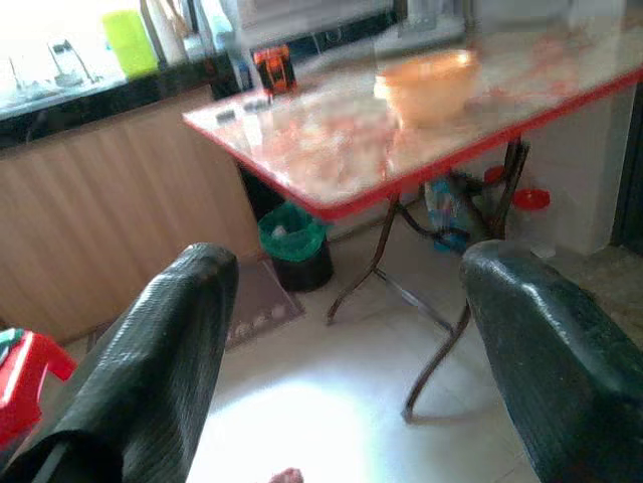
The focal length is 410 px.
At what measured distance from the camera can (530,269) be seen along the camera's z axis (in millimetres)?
83

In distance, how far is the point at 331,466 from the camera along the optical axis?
0.917 m

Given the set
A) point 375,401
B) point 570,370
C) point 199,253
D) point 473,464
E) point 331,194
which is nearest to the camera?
point 570,370

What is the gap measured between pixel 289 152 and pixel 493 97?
0.954 feet

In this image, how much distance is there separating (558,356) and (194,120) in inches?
39.60

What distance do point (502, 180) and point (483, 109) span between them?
1.243 ft

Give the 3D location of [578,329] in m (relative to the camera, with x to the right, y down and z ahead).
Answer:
(0.040, 0.014, 0.065)

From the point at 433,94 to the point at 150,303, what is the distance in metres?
0.486

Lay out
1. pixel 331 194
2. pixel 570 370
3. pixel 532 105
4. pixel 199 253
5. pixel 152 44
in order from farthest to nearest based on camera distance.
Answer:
pixel 152 44
pixel 532 105
pixel 331 194
pixel 199 253
pixel 570 370

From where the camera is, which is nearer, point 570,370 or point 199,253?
point 570,370

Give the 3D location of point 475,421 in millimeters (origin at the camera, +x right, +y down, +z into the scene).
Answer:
(339, 413, 938)

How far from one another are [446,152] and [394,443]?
752 millimetres

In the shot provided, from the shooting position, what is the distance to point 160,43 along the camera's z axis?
132.4cm

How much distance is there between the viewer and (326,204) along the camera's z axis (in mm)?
398

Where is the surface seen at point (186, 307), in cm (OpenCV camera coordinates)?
(-2.5, 1.2, 7.3)

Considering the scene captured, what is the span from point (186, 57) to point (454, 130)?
1.172 meters

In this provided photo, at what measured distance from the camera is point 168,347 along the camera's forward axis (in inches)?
2.51

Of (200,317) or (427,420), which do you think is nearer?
(200,317)

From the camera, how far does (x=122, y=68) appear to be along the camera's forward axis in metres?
1.343

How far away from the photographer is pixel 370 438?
0.956m

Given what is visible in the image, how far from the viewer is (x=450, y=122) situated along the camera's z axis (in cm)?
50.7

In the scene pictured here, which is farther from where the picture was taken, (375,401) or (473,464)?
(375,401)

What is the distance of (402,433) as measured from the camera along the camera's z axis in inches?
37.35
